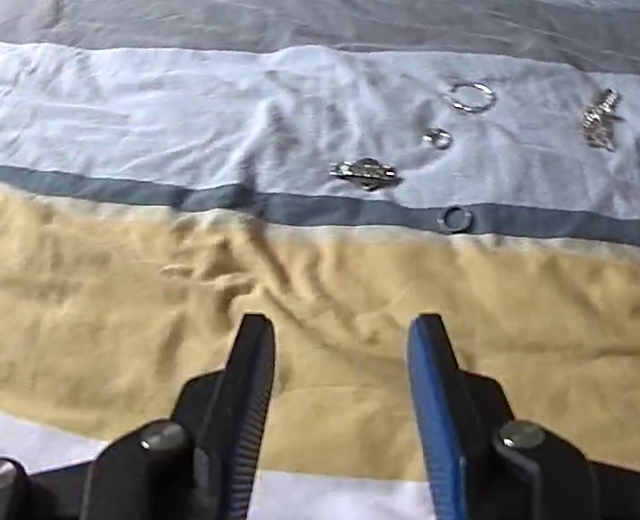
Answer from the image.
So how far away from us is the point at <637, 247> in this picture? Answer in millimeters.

356 mm.

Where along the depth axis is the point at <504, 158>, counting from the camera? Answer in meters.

0.404 m.

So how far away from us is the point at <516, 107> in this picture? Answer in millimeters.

445 mm.

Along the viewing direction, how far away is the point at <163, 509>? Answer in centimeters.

7.3 cm.

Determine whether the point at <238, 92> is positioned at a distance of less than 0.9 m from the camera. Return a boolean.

True

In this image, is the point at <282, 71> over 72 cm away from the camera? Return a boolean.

False

